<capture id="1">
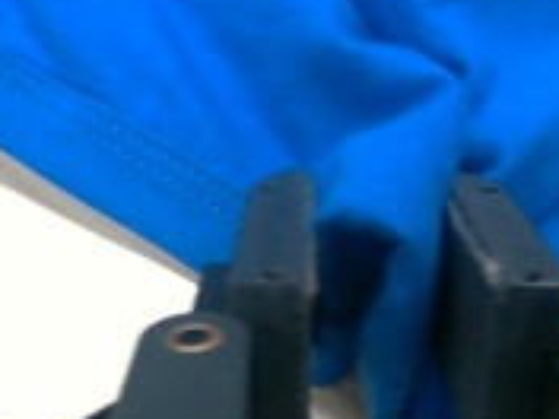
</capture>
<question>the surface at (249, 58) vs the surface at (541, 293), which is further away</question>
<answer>The surface at (249, 58)</answer>
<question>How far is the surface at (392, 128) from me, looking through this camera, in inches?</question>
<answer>3.8 inches</answer>
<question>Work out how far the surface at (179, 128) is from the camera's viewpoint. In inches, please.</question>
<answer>4.2 inches</answer>
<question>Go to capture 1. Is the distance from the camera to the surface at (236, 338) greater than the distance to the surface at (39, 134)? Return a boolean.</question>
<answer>False</answer>
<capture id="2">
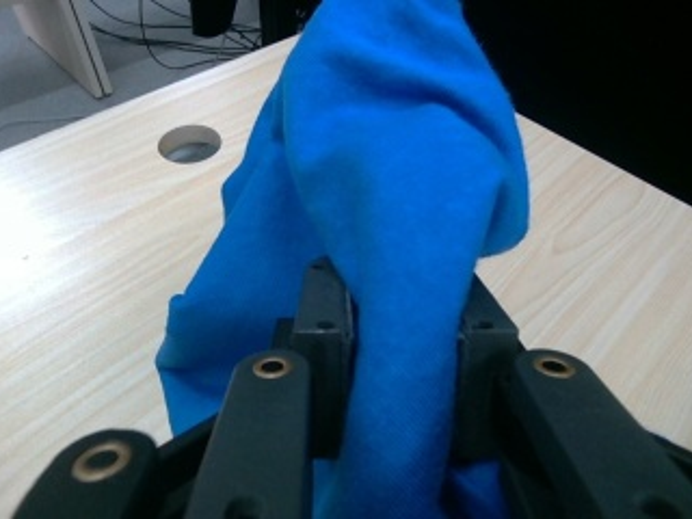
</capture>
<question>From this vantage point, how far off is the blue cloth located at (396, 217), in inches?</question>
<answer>3.2 inches</answer>
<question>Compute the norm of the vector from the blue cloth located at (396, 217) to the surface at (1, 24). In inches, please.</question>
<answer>94.9 inches</answer>
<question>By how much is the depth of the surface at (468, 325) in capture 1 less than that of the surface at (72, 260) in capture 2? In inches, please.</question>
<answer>8.7 inches</answer>
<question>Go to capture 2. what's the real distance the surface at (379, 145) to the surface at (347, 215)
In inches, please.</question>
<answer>0.6 inches</answer>
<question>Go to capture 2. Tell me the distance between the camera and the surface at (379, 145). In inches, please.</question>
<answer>3.5 inches</answer>
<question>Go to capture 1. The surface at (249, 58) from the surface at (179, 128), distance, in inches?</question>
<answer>0.6 inches</answer>
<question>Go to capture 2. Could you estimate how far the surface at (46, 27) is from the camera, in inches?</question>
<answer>61.2 inches</answer>
